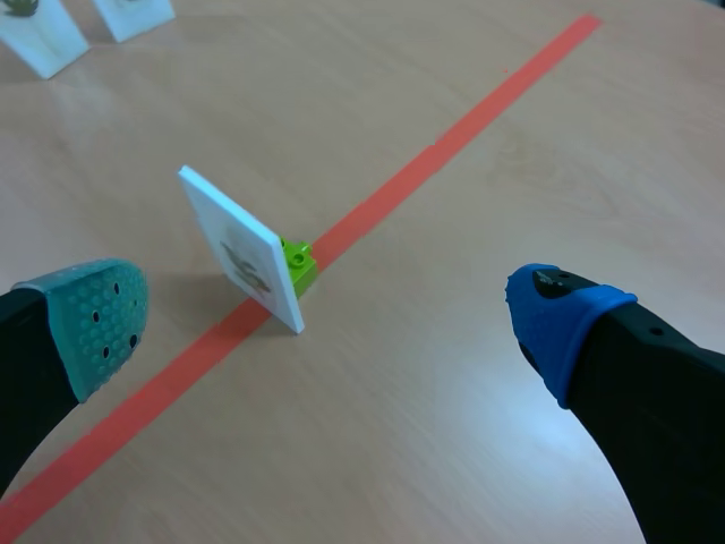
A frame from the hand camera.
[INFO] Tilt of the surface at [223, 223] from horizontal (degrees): 86
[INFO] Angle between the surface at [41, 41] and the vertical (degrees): 10
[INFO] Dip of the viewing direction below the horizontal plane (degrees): 62
